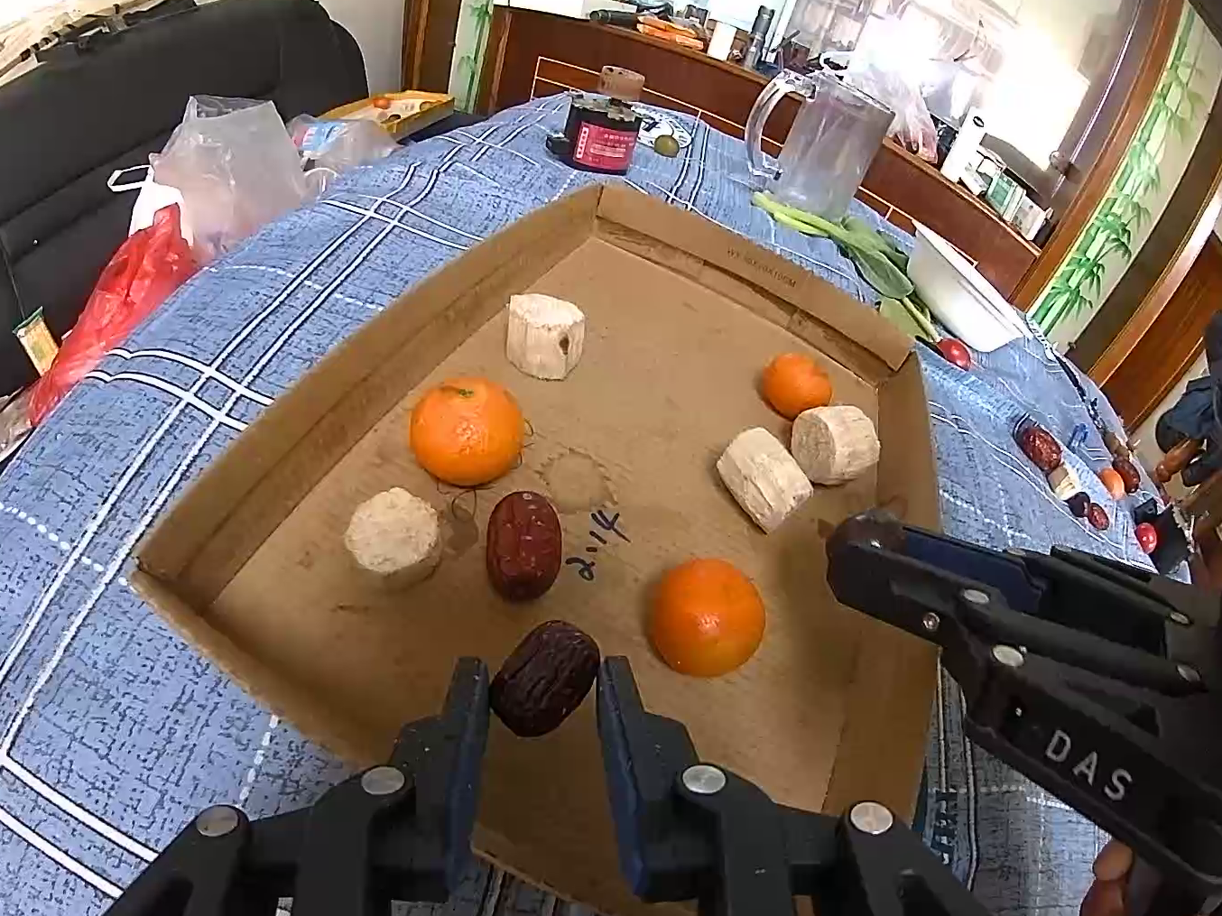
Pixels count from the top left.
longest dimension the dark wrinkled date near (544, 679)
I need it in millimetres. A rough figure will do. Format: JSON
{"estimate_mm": 28}

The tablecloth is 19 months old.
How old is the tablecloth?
19 months

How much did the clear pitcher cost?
Can't tell from the photo.

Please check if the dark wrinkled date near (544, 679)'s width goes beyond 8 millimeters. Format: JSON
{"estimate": true}

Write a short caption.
Gripper sorting fruit in a cardboard box

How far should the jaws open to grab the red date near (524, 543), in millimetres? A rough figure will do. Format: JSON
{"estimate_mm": 21}

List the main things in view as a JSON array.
["cardboard box", "oranges", "dates", "pale cylindrical pieces", "black grippers", "blue tablecloth", "clear pitcher", "plastic bags", "green leaves", "white container", "black jar with red label"]

